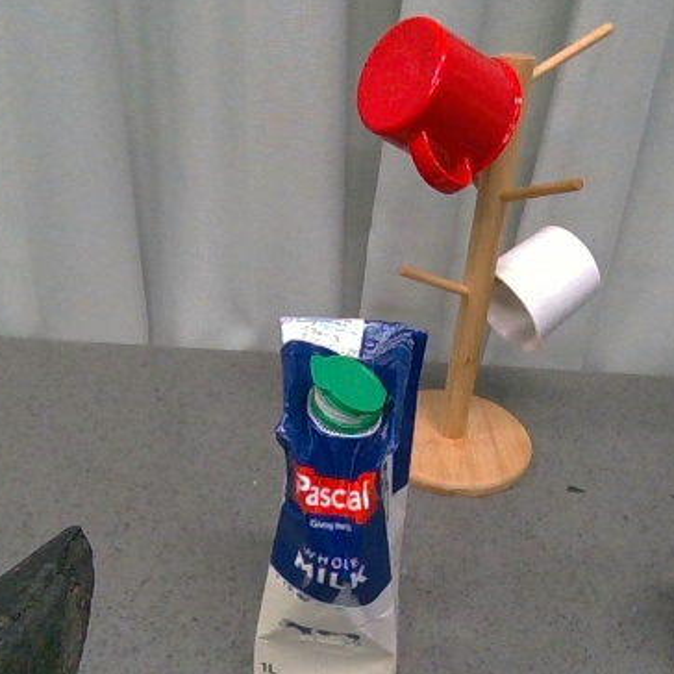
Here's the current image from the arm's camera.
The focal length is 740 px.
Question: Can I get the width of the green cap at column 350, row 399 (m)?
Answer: 0.031

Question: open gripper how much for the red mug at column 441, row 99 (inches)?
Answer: 3.6

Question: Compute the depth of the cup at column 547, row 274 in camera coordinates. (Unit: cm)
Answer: 51.4

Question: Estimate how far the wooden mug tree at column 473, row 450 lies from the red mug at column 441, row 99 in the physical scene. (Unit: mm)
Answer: 278

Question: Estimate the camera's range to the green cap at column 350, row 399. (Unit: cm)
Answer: 29.4

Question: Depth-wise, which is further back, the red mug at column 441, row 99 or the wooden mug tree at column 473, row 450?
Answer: wooden mug tree

